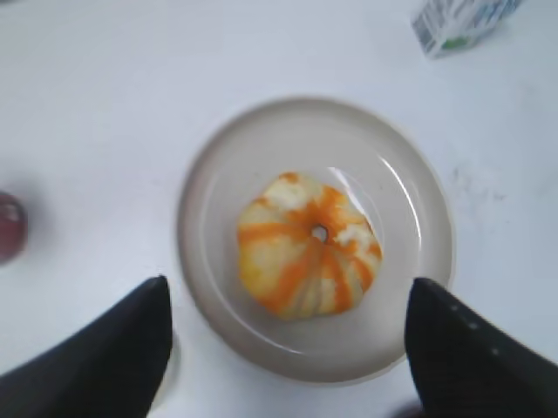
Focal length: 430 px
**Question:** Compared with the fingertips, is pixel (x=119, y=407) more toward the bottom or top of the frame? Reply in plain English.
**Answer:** Pixel (x=119, y=407) is nearer the bottom of the frame than the fingertips.

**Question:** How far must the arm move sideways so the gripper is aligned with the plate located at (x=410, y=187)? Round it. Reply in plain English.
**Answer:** The horizontal offset in the image from the tool tip to the plate located at (x=410, y=187) is 11cm right.

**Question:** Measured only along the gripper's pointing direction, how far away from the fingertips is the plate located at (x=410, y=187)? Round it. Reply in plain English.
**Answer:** The fingertips would draw even with the plate located at (x=410, y=187) after a forward move of 25cm.

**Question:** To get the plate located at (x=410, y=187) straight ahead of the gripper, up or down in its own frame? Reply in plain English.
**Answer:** To aim directly at the plate located at (x=410, y=187), the end effector must shift, in its own frame, down.

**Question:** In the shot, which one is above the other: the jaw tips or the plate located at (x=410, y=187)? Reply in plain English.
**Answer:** In the shot, the plate located at (x=410, y=187) is above the jaw tips.

